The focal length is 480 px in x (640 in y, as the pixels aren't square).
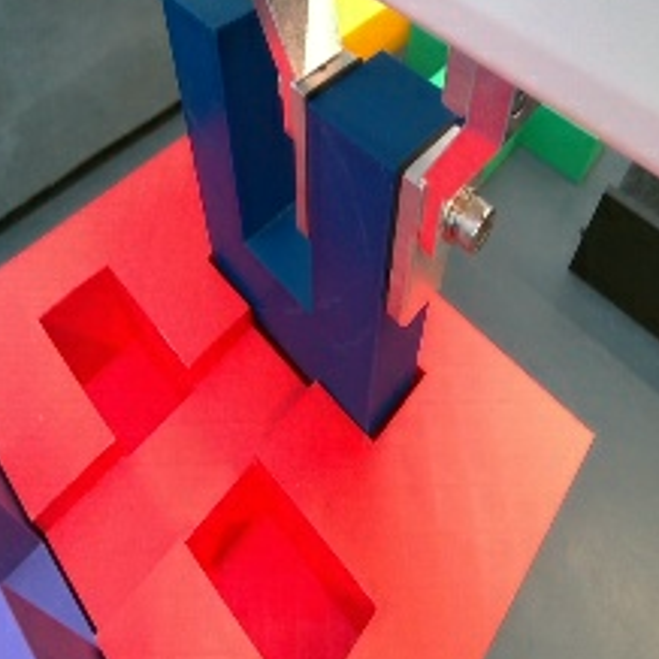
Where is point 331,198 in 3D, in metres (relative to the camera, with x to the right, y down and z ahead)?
(0.000, -0.029, 0.140)

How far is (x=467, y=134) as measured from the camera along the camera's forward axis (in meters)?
0.10

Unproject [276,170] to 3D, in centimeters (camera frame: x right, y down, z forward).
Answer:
(-2.1, -4.8, 19.4)

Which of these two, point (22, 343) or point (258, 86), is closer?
point (258, 86)

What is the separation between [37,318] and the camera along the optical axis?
0.673 feet

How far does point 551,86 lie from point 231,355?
16.5 centimetres

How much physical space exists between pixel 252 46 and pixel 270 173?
4.1 cm

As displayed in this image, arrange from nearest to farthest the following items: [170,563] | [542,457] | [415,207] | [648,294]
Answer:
1. [415,207]
2. [170,563]
3. [542,457]
4. [648,294]

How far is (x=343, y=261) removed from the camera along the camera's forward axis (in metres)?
0.15

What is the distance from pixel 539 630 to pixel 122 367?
0.727 feet

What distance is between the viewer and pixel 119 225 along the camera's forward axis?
0.23 meters

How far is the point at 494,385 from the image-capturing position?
7.71 inches

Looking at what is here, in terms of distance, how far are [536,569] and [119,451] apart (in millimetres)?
186

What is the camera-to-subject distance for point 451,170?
0.11m

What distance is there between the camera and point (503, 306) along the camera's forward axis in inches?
11.23

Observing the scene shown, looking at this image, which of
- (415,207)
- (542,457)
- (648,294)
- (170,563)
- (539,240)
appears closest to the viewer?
(415,207)

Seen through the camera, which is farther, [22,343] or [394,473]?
[22,343]

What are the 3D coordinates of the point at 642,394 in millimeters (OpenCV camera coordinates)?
(174, 27, 258)

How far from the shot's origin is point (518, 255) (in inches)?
12.02

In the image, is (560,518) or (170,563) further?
(560,518)

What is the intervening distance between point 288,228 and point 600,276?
7.87 inches

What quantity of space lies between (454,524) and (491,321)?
134 mm

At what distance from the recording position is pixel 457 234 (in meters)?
0.12
